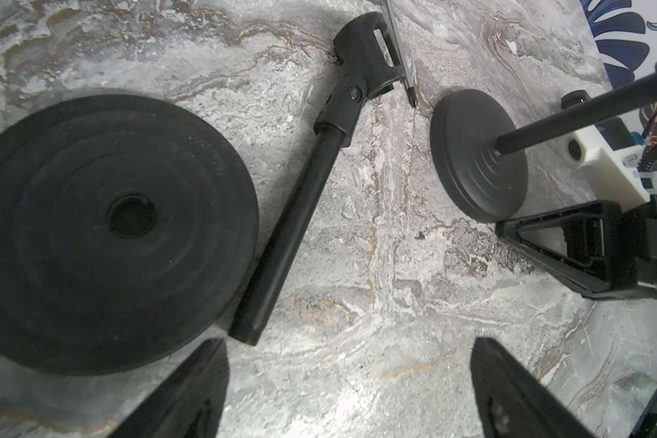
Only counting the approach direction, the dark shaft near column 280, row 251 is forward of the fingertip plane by 67 millimeters.
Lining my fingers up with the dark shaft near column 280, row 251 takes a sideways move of 36 millimeters to the left.
